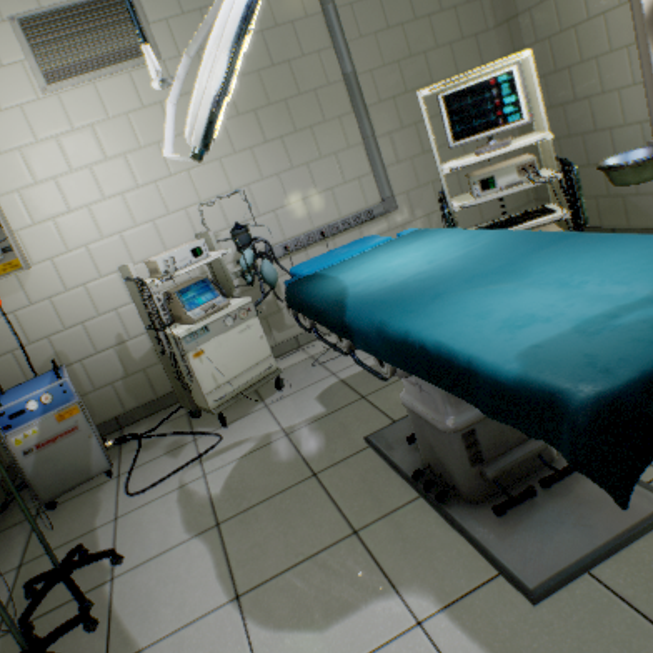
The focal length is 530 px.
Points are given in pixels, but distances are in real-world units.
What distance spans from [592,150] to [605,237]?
2962mm

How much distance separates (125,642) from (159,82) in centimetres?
221

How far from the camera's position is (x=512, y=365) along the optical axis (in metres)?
1.07

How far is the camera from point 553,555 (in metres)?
1.70

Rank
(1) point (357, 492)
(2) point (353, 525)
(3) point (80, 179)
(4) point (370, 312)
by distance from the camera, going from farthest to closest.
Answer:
1. (3) point (80, 179)
2. (1) point (357, 492)
3. (2) point (353, 525)
4. (4) point (370, 312)

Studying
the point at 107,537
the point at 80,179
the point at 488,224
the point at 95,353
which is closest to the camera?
the point at 107,537

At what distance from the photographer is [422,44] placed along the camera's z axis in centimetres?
423

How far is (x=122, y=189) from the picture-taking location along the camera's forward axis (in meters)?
3.69

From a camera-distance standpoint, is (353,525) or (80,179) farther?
(80,179)

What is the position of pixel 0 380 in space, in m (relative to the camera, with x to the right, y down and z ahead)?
(-2.30, 0.37, 3.66)

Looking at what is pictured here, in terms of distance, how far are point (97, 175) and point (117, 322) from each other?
105 centimetres

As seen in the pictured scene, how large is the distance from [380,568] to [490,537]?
1.29 ft

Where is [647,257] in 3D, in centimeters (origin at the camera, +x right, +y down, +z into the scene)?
(79, -17, 135)

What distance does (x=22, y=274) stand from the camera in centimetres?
357

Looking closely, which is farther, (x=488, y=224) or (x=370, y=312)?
(x=488, y=224)

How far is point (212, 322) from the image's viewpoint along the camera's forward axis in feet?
11.0

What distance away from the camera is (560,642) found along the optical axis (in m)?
1.49

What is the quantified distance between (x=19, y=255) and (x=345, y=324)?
2.70 meters

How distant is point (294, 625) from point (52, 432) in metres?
1.91

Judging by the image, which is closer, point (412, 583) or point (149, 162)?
point (412, 583)

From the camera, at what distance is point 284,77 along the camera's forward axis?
3915mm

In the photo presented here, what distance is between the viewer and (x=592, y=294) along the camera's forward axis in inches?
50.3

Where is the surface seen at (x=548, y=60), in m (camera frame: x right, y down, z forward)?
(1.69, -2.04, 4.07)
